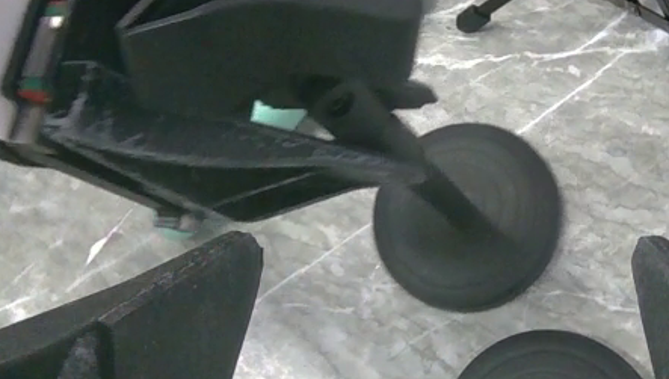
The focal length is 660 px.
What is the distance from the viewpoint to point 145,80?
0.19 meters

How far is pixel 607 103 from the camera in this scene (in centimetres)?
36.3

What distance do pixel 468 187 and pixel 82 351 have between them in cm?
30.0

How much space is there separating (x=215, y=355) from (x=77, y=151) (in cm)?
10.7

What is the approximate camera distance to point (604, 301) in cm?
33.1

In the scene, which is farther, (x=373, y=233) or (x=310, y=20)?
(x=373, y=233)

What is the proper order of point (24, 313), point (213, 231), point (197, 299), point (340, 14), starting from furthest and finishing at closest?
point (24, 313), point (213, 231), point (340, 14), point (197, 299)

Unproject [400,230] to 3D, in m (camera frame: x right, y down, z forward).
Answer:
(0.039, 0.024, 0.382)

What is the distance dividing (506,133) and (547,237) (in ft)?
0.22

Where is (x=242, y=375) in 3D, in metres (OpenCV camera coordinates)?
(-0.052, 0.109, 0.407)

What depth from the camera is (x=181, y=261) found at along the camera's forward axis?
0.13 m

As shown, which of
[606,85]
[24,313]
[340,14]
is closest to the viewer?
[340,14]

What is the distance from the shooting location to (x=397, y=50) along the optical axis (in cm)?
18.1

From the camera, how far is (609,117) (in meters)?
0.36

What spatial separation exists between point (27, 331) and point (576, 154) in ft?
1.05

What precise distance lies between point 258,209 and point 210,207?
0.02 meters

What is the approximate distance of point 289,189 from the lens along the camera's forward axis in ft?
0.87

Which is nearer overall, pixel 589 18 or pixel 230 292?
pixel 230 292

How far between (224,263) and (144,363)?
1.29 inches

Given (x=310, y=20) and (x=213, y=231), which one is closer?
(x=310, y=20)

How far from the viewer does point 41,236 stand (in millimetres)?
507

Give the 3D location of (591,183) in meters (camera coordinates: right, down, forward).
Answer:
(0.145, -0.003, 0.353)

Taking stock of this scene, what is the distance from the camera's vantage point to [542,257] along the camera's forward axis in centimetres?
34.4
